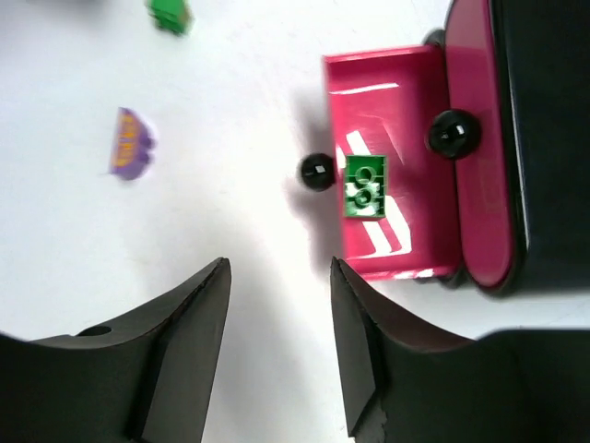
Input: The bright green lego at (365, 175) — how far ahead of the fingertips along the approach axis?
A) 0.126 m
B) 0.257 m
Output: A
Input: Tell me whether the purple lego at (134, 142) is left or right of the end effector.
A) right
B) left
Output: B
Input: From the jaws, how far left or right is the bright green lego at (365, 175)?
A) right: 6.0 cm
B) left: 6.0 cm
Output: A
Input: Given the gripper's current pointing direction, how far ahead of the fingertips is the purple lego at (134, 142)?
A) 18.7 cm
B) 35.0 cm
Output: A
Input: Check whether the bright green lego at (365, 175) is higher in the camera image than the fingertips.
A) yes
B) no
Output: A
